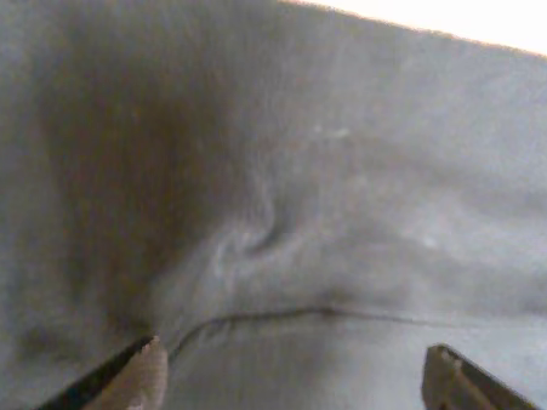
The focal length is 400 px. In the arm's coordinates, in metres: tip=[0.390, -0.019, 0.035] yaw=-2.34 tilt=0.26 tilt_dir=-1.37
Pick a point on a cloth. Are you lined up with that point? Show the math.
Cloth: pixel (313, 189)
Spot straight below the gripper: (275, 288)
Error right in the image ≈ 0.012 m
Error up in the image ≈ 0.034 m
Image right, in the arm's axes = (cos(yaw), sin(yaw)) = (cos(-2.34), sin(-2.34)) = (-0.696, -0.718)
Image up, in the arm's axes = (-sin(yaw), cos(yaw)) = (0.718, -0.696)
Move = error right · image right + error up · image up = 0.012 · (-0.696, -0.718) + 0.034 · (0.718, -0.696) = (0.016, -0.032) m
Target = tip + move = (0.390, -0.019) + (0.016, -0.032) = (0.406, -0.051) m
Distance to move = √(0.016² + (-0.032)²) = 0.036 m
Lined up (within 0.02 m)? 0.036 ≥ 0.02, so no
